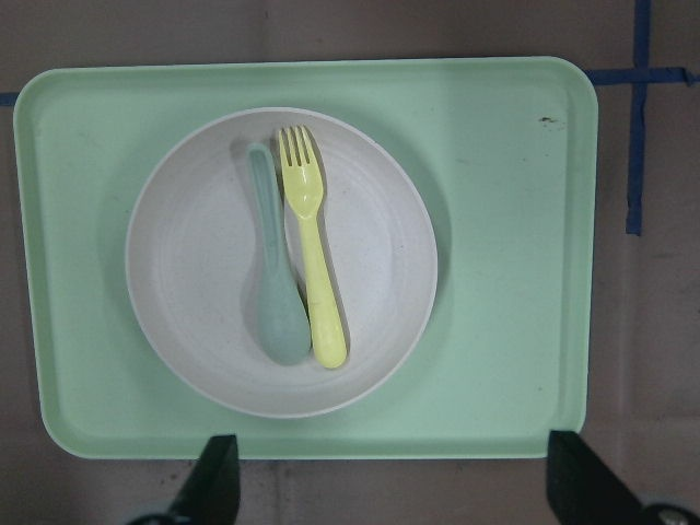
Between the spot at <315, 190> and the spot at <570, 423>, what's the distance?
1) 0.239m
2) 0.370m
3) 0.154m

1)

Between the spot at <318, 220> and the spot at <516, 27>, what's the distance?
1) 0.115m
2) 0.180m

2)

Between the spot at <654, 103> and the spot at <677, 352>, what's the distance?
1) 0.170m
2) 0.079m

1)

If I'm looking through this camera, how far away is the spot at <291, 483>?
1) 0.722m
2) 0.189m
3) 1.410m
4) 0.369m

4)

